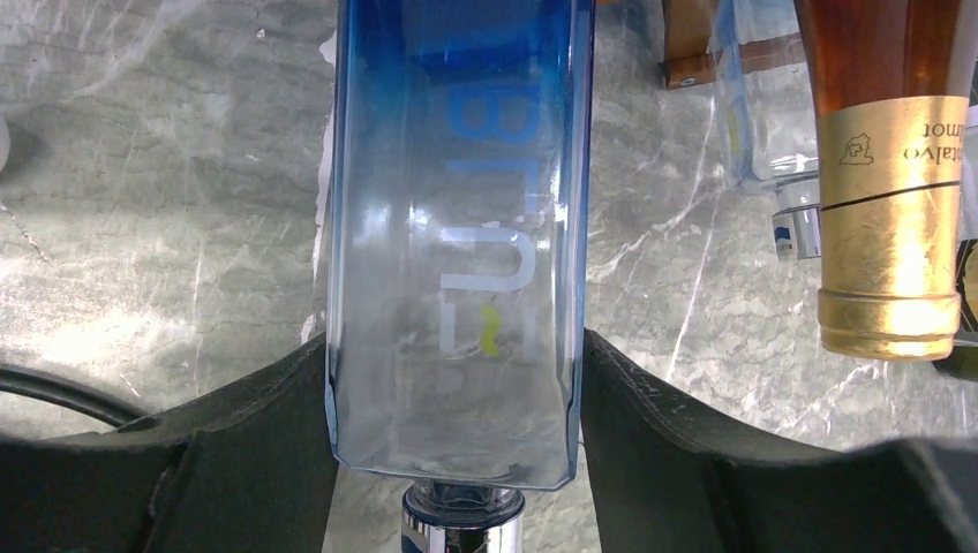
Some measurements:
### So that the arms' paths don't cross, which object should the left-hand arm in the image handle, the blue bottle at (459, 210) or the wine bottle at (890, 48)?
the blue bottle

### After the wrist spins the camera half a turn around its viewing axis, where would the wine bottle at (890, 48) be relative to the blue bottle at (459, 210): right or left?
left

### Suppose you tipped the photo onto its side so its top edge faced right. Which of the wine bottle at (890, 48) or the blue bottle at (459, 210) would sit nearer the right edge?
the wine bottle

